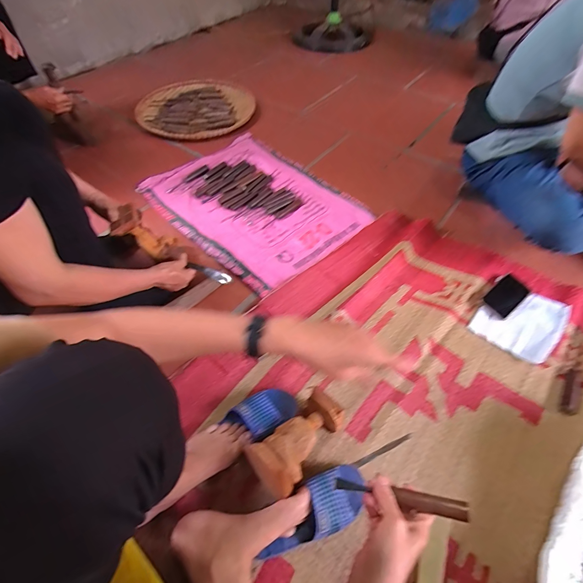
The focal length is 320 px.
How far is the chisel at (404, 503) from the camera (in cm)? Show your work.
Edges: (335, 484), (469, 515)
Physical span across the line of sight ≈ 17.9 cm
Apparent span = √((469 - 335)² + (515 - 484)²) = 138 px
Distance from the camera = focal length · physical span / apparent span = 320 · 17.9 / 138 = 41.5 cm
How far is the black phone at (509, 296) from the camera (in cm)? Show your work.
Edges: (518, 280), (492, 312)
Physical span across the line of sight ≈ 10.7 cm
Apparent span = √((518 - 492)² + (312 - 280)²) = 41 px
Distance from the camera = focal length · physical span / apparent span = 320 · 10.7 / 41 = 83.5 cm
